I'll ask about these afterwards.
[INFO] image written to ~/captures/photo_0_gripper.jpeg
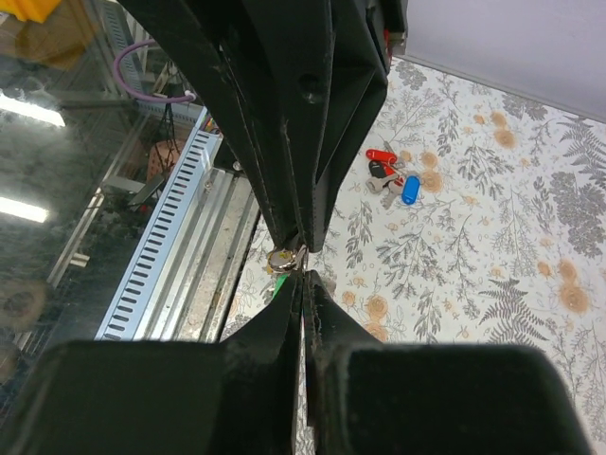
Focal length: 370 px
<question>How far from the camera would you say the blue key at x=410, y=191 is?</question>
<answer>About 550 mm from the camera.</answer>
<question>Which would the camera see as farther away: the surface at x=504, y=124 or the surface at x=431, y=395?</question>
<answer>That's the surface at x=504, y=124.</answer>
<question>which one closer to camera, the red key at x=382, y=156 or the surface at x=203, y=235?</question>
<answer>the surface at x=203, y=235</answer>
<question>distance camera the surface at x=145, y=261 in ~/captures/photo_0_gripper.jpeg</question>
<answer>Roughly 457 mm from the viewpoint.</answer>
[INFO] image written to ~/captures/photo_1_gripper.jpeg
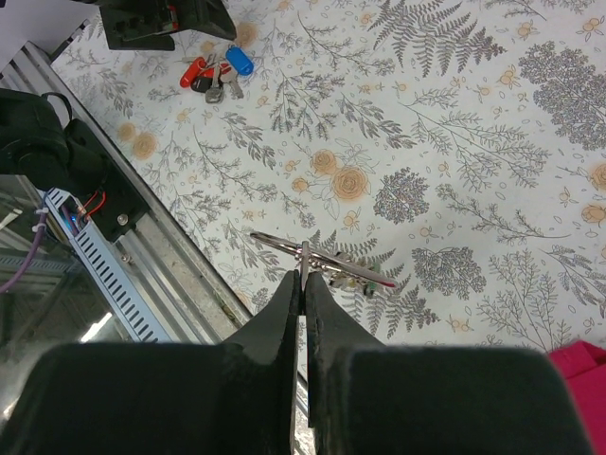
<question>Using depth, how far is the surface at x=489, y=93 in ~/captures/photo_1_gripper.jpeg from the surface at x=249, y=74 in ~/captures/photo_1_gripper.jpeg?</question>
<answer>That's roughly 290 mm.</answer>
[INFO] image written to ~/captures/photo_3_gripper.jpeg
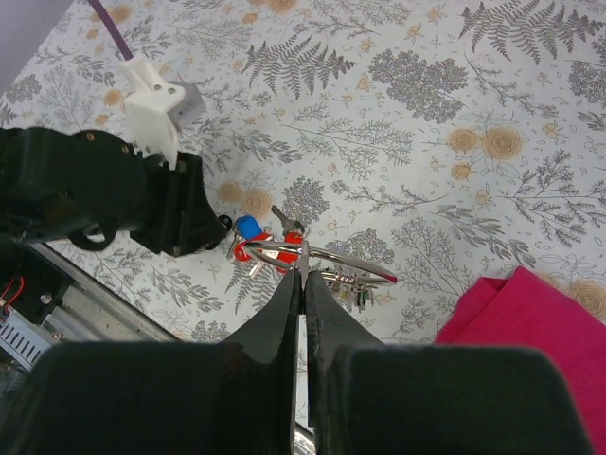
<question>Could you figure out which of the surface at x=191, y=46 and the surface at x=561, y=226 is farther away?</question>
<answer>The surface at x=191, y=46 lies farther out.</answer>
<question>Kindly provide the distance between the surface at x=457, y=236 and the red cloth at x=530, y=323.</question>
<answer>Looks like 107 mm.</answer>
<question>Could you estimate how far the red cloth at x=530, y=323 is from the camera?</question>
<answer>I'd estimate 335 mm.</answer>
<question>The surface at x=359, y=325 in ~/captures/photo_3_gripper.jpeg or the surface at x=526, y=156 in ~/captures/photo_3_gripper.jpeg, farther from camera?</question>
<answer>Farther: the surface at x=526, y=156 in ~/captures/photo_3_gripper.jpeg</answer>
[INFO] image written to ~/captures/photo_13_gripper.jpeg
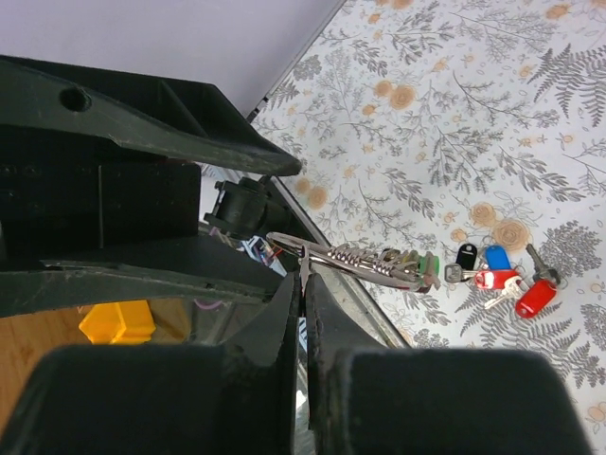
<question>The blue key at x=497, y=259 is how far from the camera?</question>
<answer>Somewhere near 432 mm.</answer>
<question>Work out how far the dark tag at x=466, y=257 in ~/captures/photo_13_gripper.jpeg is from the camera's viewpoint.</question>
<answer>455 mm or so.</answer>
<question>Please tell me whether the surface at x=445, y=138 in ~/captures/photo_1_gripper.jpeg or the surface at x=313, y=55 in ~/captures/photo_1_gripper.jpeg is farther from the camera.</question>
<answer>The surface at x=313, y=55 in ~/captures/photo_1_gripper.jpeg is more distant.</answer>
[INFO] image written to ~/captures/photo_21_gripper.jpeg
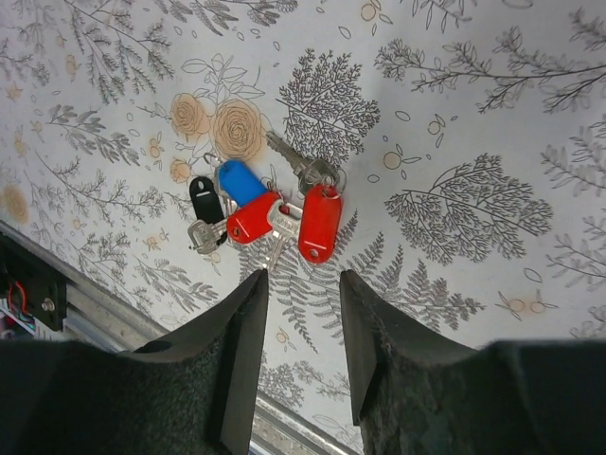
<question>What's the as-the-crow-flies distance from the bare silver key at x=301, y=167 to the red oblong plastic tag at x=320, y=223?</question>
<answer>About 34 mm, straight-line.</answer>
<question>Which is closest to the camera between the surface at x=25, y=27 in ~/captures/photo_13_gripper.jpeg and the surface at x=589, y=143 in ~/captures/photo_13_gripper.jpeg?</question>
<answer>The surface at x=589, y=143 in ~/captures/photo_13_gripper.jpeg, it seems.</answer>
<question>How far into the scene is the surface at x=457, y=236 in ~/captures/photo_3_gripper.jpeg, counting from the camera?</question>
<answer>It's roughly 391 mm from the lens.</answer>
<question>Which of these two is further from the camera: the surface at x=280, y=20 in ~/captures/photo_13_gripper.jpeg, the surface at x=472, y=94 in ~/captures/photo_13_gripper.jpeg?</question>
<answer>The surface at x=280, y=20 in ~/captures/photo_13_gripper.jpeg, by depth.</answer>
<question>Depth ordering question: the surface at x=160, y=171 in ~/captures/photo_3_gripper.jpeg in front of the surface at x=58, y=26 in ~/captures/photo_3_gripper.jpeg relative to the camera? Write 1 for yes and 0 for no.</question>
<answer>1</answer>
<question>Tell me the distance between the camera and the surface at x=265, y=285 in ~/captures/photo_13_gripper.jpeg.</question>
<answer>About 151 mm from the camera.</answer>
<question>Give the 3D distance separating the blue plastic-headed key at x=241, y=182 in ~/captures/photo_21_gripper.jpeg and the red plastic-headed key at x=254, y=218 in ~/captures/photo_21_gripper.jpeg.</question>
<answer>It's about 24 mm.</answer>
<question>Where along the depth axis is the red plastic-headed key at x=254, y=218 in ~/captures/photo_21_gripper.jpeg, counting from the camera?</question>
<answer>The depth is 232 mm.</answer>
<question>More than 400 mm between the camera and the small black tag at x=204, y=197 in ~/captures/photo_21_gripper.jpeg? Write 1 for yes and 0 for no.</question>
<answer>0</answer>
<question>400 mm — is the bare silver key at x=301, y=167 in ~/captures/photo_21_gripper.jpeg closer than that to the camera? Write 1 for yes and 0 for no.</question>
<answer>1</answer>
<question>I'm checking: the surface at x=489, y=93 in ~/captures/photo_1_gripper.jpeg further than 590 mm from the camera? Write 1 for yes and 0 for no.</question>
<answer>0</answer>
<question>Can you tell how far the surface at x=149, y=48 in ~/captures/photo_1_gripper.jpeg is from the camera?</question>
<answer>436 mm from the camera.</answer>
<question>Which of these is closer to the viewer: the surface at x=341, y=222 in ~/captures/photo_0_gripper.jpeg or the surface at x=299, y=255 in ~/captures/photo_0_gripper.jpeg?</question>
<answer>The surface at x=299, y=255 in ~/captures/photo_0_gripper.jpeg is nearer.</answer>
